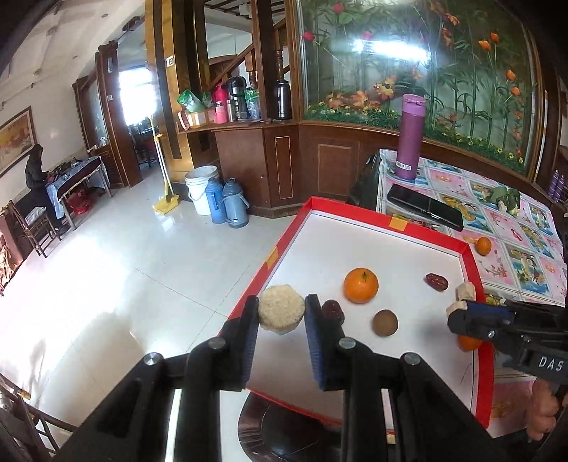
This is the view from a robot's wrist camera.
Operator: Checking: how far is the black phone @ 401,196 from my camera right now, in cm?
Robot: Somewhere near 37.4 centimetres.
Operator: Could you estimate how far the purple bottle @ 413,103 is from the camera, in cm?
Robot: The depth is 35.3 centimetres.
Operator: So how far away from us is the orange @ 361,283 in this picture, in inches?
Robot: About 7.5 inches from the camera.
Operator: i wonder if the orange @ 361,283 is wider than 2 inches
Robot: no
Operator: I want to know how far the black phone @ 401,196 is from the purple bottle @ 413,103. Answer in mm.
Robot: 239 millimetres or so.
